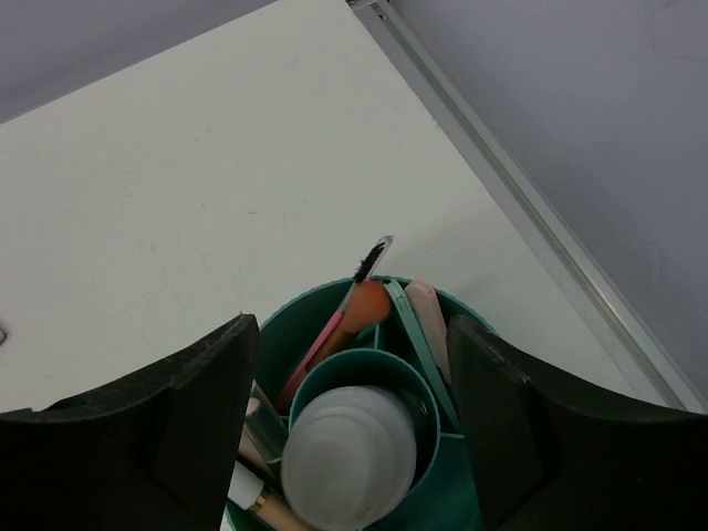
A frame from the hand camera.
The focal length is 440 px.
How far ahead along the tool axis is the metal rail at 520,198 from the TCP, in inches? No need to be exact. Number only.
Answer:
8
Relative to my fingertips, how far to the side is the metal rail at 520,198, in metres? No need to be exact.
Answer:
0.14 right
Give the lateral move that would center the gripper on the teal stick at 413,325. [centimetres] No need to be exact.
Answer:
3 right
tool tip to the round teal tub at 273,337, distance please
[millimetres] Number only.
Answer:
93
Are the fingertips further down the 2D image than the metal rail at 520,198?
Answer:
yes
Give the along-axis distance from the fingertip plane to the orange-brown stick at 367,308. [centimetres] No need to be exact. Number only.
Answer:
4
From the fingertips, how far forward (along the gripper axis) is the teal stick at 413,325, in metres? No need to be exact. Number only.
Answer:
0.04
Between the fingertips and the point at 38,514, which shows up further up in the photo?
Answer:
the fingertips
